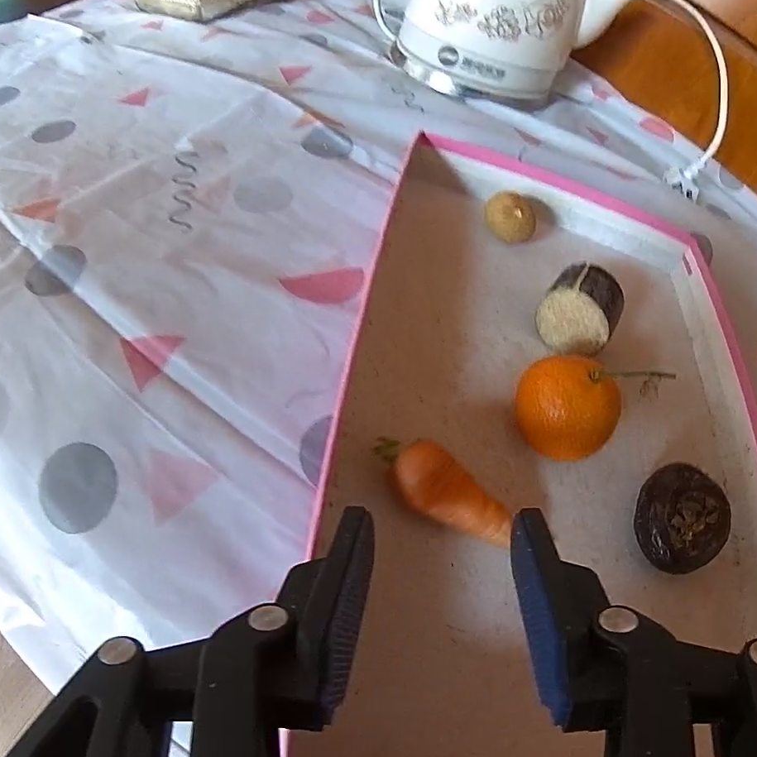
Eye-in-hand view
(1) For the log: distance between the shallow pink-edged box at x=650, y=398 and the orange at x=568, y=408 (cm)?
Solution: around 7.9 cm
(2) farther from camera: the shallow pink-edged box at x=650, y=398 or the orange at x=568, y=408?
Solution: the shallow pink-edged box
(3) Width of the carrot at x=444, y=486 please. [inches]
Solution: around 0.8 in
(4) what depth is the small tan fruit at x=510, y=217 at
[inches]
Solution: around 9.2 in
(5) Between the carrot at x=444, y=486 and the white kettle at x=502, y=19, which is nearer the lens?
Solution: the carrot
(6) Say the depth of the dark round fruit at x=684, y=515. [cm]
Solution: around 16.2 cm
